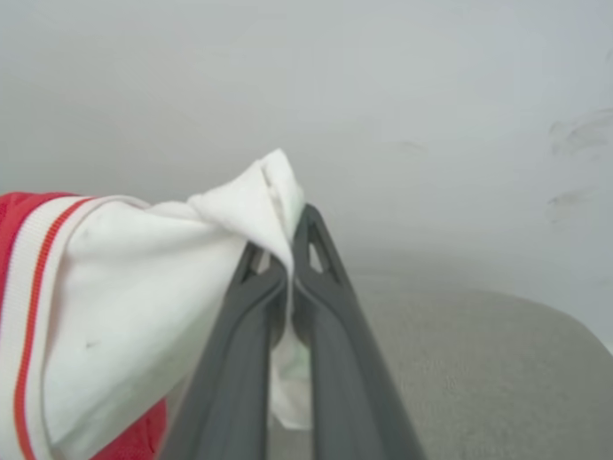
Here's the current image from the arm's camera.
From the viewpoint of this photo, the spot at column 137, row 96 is 47.8cm away.
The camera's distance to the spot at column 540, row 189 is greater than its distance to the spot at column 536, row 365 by 13.5cm.
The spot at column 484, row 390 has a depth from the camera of 36.3cm.
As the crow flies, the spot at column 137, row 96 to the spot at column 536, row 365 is 48.4cm.
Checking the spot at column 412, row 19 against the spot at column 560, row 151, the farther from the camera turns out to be the spot at column 560, row 151.
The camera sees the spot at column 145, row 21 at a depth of 42.3cm.
